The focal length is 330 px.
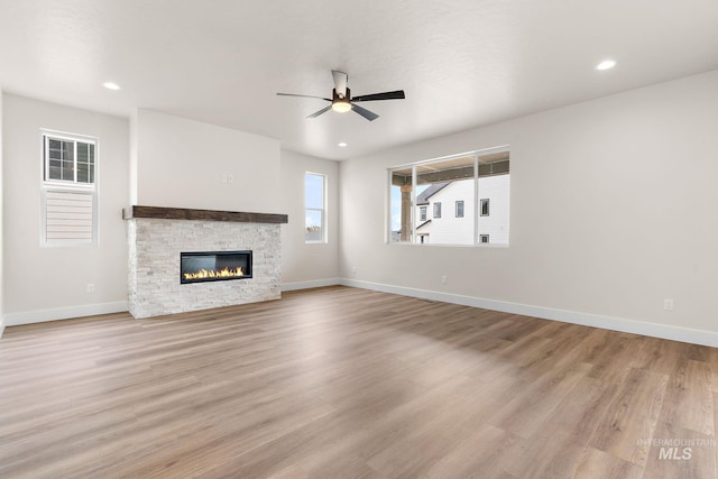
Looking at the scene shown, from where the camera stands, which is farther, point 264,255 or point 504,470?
point 264,255

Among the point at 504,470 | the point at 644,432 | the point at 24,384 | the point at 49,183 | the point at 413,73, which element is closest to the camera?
the point at 504,470

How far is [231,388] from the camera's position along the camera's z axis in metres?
2.57

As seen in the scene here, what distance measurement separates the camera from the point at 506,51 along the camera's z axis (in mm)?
3217

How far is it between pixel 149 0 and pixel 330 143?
4.03m

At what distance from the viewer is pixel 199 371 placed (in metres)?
2.88

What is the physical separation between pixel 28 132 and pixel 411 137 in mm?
5692

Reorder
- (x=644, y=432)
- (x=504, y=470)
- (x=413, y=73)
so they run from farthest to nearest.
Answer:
(x=413, y=73) > (x=644, y=432) > (x=504, y=470)

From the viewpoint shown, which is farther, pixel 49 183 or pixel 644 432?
pixel 49 183

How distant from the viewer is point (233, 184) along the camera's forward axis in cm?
579

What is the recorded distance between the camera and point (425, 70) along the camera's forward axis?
11.8 ft

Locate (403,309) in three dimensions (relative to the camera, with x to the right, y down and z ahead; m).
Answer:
(0.73, 1.15, 5.41)

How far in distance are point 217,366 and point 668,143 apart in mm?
5514

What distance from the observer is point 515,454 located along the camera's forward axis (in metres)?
1.80

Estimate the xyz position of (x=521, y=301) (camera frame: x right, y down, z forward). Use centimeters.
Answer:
(249, 95, 504)

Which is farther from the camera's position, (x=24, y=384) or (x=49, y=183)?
(x=49, y=183)

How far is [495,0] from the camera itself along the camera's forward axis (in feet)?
8.31

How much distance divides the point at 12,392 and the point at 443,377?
3370 millimetres

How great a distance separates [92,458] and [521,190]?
18.1 feet

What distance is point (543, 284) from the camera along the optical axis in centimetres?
483

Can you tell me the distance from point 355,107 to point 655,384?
12.4 ft

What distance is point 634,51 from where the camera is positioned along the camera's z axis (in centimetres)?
320

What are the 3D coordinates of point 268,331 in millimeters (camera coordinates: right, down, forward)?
(-1133, 1154, 4117)
